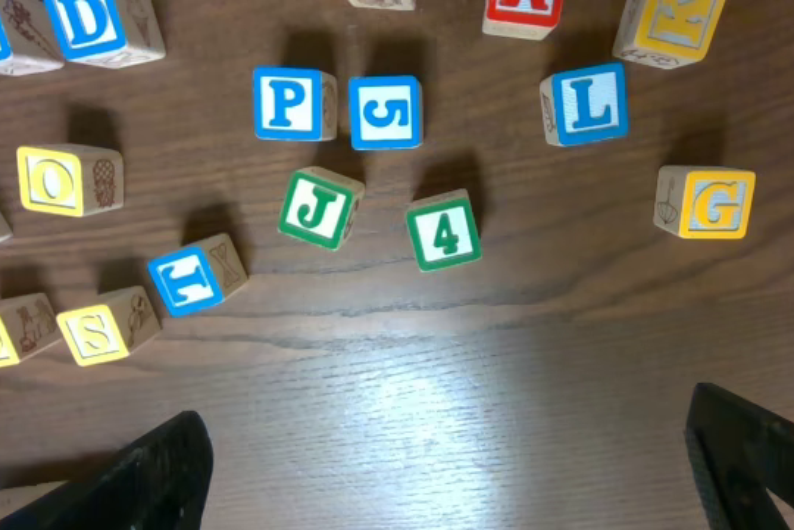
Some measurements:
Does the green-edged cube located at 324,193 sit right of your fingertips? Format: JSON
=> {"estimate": false}
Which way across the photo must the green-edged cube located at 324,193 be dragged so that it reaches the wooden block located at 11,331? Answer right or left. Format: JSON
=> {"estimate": "left"}
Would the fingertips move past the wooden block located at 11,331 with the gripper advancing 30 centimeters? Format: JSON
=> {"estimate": true}
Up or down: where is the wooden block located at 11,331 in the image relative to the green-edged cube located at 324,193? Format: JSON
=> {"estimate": "down"}
